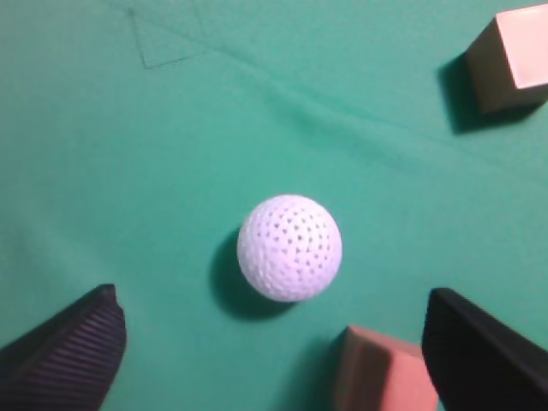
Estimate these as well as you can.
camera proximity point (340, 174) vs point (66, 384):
point (66, 384)
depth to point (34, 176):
8.1 in
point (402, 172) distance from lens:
7.9 in
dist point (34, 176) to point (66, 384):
5.7 in
